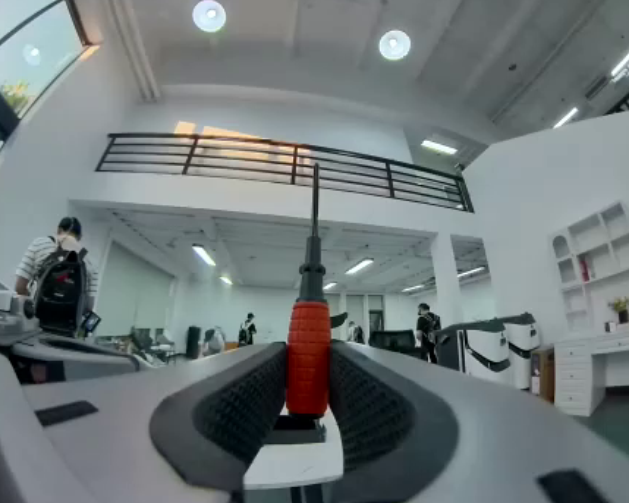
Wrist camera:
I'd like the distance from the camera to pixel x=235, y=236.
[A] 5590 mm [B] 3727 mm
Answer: B
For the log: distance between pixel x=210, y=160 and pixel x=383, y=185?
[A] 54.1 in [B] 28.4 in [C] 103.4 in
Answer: C
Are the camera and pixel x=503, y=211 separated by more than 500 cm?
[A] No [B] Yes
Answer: A
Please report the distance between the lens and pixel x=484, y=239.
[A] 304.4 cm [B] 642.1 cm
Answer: A
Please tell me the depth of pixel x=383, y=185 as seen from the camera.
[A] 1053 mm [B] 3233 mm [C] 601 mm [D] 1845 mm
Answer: B
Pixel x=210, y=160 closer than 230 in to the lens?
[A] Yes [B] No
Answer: A
